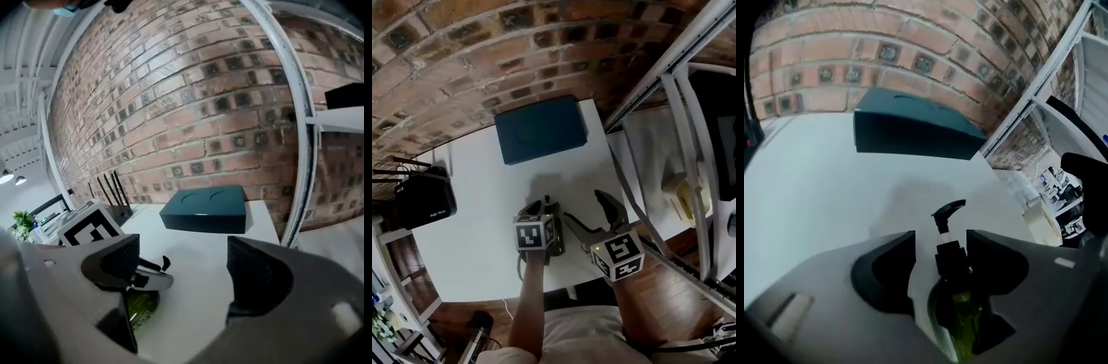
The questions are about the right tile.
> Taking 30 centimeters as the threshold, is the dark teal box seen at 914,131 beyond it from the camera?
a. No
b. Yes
a
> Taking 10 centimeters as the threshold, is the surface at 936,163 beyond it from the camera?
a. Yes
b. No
a
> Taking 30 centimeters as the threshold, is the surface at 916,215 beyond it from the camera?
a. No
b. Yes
a
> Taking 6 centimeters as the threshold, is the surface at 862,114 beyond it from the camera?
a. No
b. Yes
b
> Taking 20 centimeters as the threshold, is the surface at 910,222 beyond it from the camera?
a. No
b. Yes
a
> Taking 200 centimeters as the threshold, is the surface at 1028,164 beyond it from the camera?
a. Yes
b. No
b
